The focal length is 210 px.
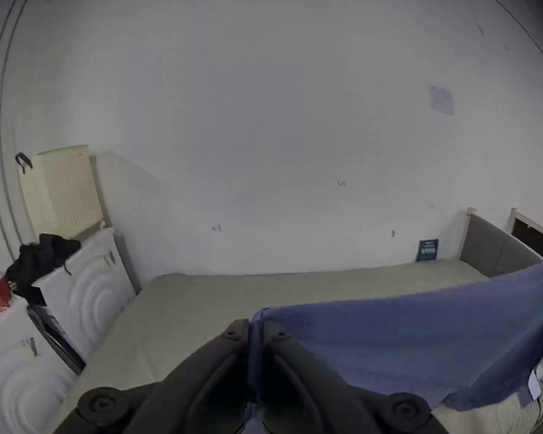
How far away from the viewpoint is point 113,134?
89.2 centimetres

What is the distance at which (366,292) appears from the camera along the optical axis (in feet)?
2.924

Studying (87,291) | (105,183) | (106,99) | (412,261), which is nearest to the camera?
(87,291)

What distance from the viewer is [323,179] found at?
984 mm

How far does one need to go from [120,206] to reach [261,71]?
1.064 metres

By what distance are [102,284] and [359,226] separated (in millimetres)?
1368

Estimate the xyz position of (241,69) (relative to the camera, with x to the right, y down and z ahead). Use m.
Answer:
(-0.127, -0.691, 0.817)

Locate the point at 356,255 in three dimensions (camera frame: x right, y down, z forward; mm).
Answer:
(478, 209, 1107)

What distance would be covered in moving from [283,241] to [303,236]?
10.4cm

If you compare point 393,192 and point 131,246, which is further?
point 131,246

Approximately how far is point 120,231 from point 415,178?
5.742 ft

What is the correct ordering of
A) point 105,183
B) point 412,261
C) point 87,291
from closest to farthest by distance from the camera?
point 87,291 → point 105,183 → point 412,261

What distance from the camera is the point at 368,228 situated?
1056 mm

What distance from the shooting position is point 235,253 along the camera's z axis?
3.651 ft

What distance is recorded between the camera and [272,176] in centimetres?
98.3

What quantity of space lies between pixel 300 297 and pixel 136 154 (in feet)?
3.635

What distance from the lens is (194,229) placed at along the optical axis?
1072 mm

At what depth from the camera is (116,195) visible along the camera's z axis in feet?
3.305

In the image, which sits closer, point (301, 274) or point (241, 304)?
point (241, 304)

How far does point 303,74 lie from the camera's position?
82.6 centimetres

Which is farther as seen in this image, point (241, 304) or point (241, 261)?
point (241, 261)

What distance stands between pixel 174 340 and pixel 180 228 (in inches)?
23.75

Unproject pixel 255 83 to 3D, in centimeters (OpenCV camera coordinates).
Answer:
(-6.5, -61.4, 84.3)
